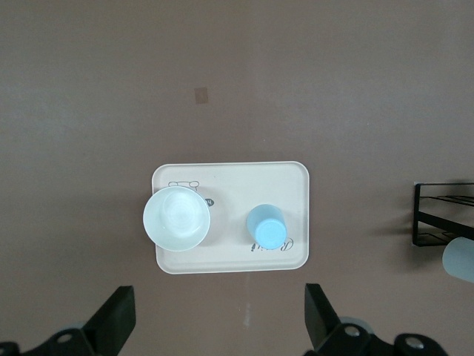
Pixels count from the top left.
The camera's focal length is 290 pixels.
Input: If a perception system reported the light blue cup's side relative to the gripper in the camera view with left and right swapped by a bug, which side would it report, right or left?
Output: Left
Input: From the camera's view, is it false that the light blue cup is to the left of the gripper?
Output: Yes
